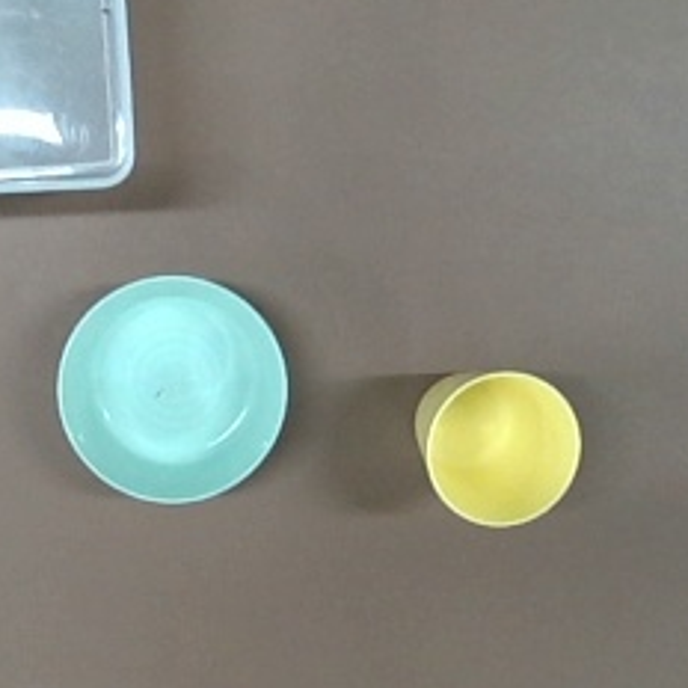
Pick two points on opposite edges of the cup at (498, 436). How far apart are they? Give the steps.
Actual size ~ 7.8 cm
Endpoints: (498, 372), (498, 526)
Apparent size = 526 - 372 = 154 px
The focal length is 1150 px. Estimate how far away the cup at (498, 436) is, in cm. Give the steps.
Depth = focal length * actual size / apparent size = 1150 * 7.8 / 154 = 58.2 cm
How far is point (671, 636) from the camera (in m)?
0.66
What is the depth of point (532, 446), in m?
0.59
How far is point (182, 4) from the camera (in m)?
0.62
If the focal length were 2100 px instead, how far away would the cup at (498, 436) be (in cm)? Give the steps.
Depth = focal length * actual size / apparent size = 2100 * 7.8 / 154 = 106.4 cm
